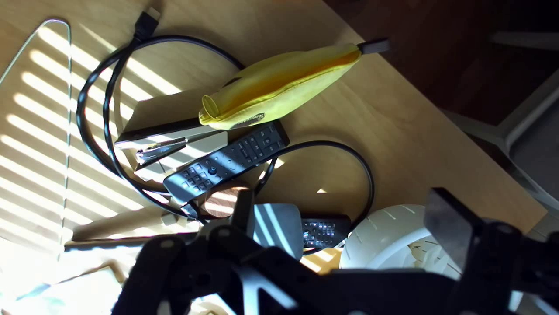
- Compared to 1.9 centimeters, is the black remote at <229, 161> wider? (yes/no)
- yes
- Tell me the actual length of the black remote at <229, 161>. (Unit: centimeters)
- approx. 17.9 centimeters
